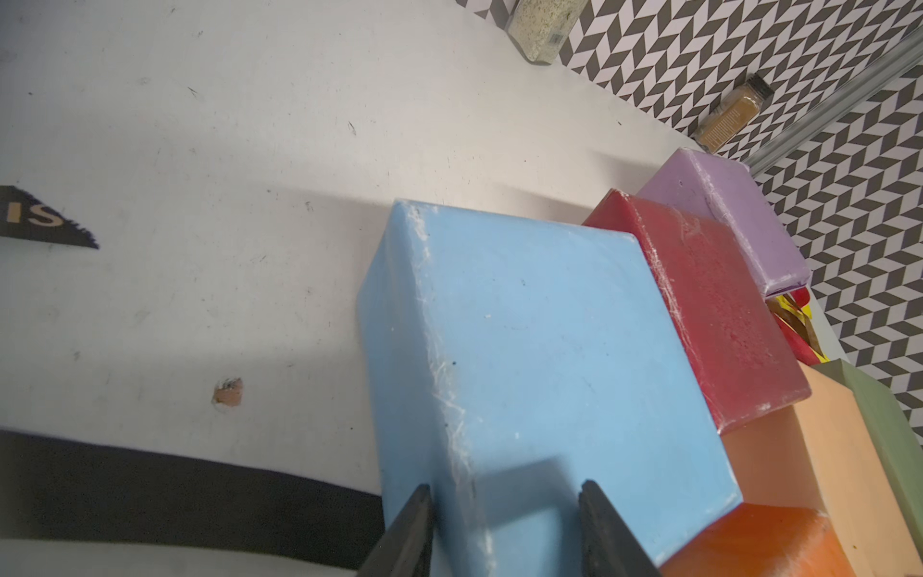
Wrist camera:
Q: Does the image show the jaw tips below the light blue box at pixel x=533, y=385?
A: yes
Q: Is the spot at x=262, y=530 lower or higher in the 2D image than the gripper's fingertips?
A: lower
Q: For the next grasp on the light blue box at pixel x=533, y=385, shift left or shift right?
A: right
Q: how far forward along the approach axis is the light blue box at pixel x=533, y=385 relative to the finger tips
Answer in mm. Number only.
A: 25
